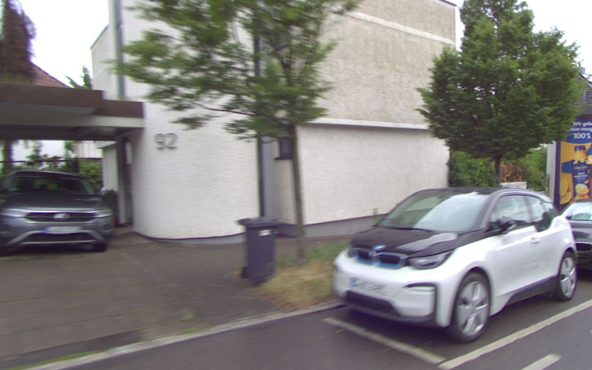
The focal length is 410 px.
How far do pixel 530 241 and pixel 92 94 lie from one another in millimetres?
7706

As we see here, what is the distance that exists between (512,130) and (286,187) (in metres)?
5.68

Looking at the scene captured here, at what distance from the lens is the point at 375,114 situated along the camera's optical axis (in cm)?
1164

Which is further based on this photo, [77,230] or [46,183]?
[46,183]

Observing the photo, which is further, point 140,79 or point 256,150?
point 256,150

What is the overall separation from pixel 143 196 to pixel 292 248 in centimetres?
375

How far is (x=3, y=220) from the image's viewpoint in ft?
23.6

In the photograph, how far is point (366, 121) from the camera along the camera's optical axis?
1145 centimetres

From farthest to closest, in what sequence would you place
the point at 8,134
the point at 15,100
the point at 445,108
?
the point at 8,134, the point at 445,108, the point at 15,100

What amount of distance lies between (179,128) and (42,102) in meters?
2.44

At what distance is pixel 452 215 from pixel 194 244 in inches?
217

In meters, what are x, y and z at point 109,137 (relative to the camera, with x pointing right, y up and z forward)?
(-5.22, 1.29, 11.97)

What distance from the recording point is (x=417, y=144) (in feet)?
42.8

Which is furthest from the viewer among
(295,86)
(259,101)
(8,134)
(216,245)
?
(8,134)

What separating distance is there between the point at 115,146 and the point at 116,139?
19cm

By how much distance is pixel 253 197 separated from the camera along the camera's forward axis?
10027 mm

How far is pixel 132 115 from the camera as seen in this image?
365 inches

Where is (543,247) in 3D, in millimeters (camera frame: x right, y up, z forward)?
(3160, -768, 4962)

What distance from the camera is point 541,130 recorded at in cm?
839

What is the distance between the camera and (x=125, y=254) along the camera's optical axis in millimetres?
7854

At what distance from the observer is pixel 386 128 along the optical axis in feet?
40.0

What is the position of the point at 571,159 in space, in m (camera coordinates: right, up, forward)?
(8.24, 0.73, 11.58)

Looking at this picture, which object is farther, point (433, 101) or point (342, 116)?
point (342, 116)
